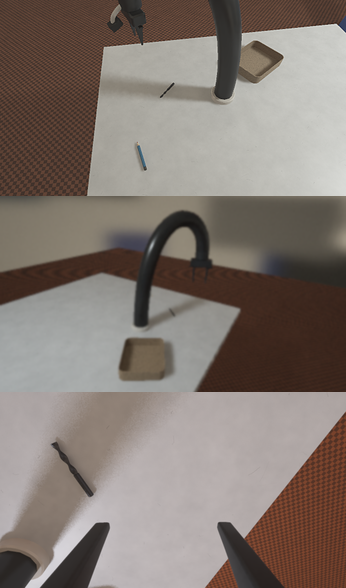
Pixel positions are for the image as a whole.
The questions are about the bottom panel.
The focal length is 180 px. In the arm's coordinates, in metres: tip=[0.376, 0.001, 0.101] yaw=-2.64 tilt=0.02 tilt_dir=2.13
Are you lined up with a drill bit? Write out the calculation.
Drill bit: pixel (73, 470)
Going straight down, the gripper lands at: (164, 446)
Error right in the image ≈ -0.131 m
Error up in the image ≈ -0.034 m
Image right, in the arm's axes = (cos(yaw), sin(yaw)) = (cos(-2.64), sin(-2.64)) = (-0.877, -0.481)
Image up, in the arm's axes = (-sin(yaw), cos(yaw)) = (0.481, -0.877)
Move = error right · image right + error up · image up = -0.131 · (-0.877, -0.481) + (-0.034) · (0.481, -0.877) = (0.099, 0.093) m
Target = tip + move = (0.376, 0.001) + (0.099, 0.093) = (0.475, 0.094) m
Length of the move = √(0.099² + 0.093²) = 0.136 m
Lined up (within 0.02 m)? 0.136 ≥ 0.02, so no
